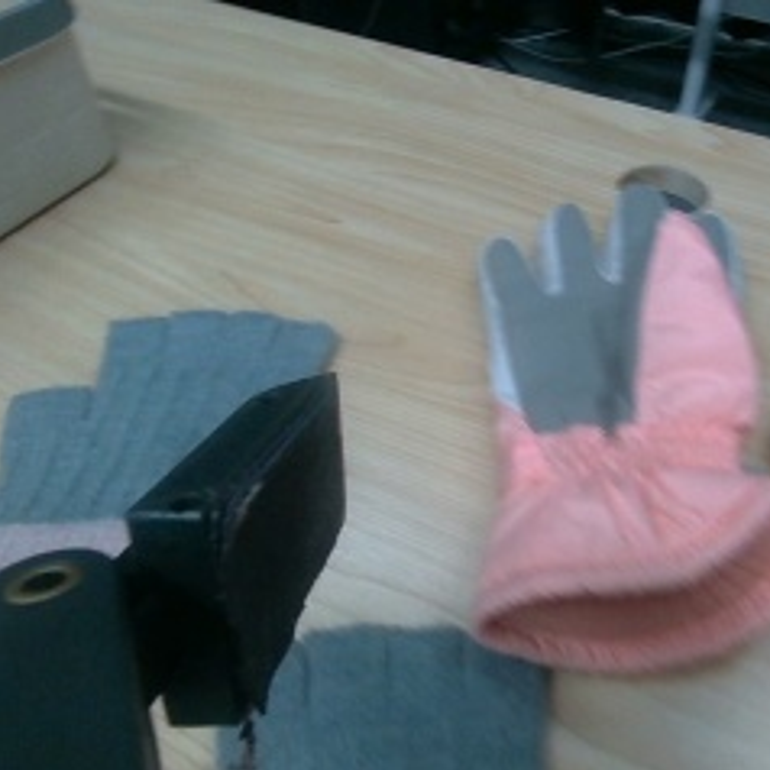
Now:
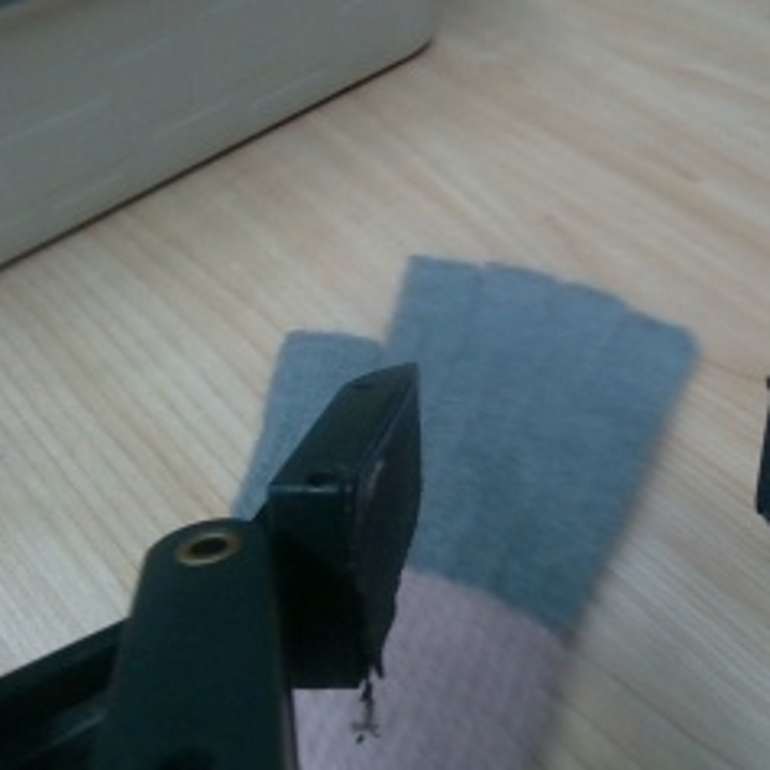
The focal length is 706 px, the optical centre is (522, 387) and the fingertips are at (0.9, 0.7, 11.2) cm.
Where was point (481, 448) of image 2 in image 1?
[172, 434]
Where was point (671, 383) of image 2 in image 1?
[315, 361]
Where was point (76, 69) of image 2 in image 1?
out of view
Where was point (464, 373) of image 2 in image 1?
[156, 390]
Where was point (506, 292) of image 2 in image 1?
[188, 329]
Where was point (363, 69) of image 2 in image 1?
[55, 192]
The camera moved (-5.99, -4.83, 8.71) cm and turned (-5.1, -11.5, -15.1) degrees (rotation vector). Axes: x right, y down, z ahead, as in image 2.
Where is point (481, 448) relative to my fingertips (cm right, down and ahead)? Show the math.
Same point in image 1: (172, 434)
Lens distortion: small
Corrected for the turn = (172, 434) rotated by (5.1, 11.5, 15.1) degrees = (340, 302)
Disparity in y = 302 - 448 = -146 px
Pixels from centre = 302 - 387 = -85 px
Depth = (focal length * move down - pixels from centre * move ahead) / disparity = (706 * (-4.83) - (-85) * 8.71) / (-146) = (-3409.98 - (-740.35)) / (-146) = -2669.63 / (-146) = 18.3 cm
Right of the camera = (x - centre x) * depth / focal length = (481 - 522) * 18.3 / 706 = -1.1 cm
Down from the camera = (y - centre y) * depth / focal length = (448 - 387) * 18.3 / 706 = 1.6 cm
Offset = (right, down, depth) - fingertips = (-1.1, 1.6, 18.3) - (0.9, 0.7, 11.2) = (-2.0, 0.9, 7.1) cm
Would closing now pinch that exact spot? no
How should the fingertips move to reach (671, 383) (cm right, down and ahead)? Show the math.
Same point in image 1: (315, 361)
Lens distortion: small
Corrected for the turn = (315, 361) rotated by (5.1, 11.5, 15.1) degrees = (481, 267)
Disparity in x = 481 - 671 = -190 px
Pixels from centre = 481 - 522 = -41 px
Depth = (focal length * move right - pixels from centre * move ahead) / disparity = (706 * (-5.99) - (-41) * 8.71) / (-190) = (-4228.94 - (-357.11)) / (-190) = -3871.83 / (-190) = 20.4 cm
Right of the camera = (x - centre x) * depth / focal length = (671 - 522) * 20.4 / 706 = 4.3 cm
Down from the camera = (y - centre y) * depth / focal length = (383 - 387) * 20.4 / 706 = -0.1 cm
Offset = (right, down, depth) - fingertips = (4.3, -0.1, 20.4) - (0.9, 0.7, 11.2) = (3.4, -0.8, 9.2) cm
Would closing now pinch that exact spot? no
